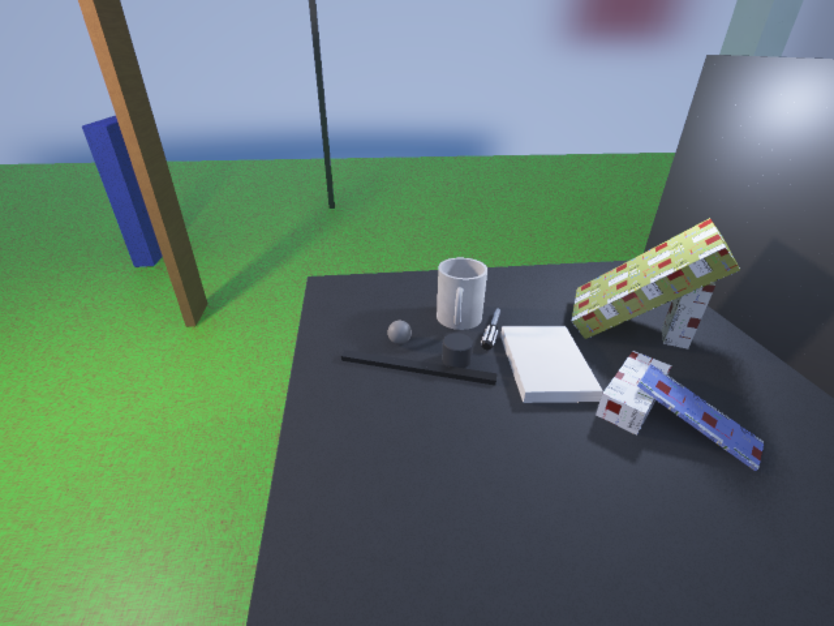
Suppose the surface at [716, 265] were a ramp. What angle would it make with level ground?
90 degrees

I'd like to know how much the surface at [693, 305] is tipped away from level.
90 degrees

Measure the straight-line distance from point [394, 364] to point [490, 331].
17.6 cm

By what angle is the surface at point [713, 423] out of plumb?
73 degrees

